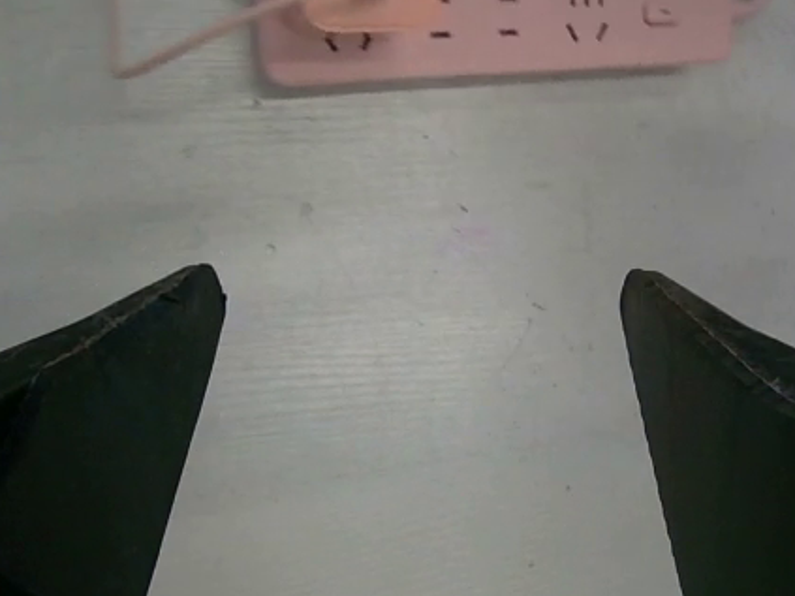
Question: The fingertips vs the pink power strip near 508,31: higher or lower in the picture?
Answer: lower

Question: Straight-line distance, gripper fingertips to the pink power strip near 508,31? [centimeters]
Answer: 16.3 centimeters

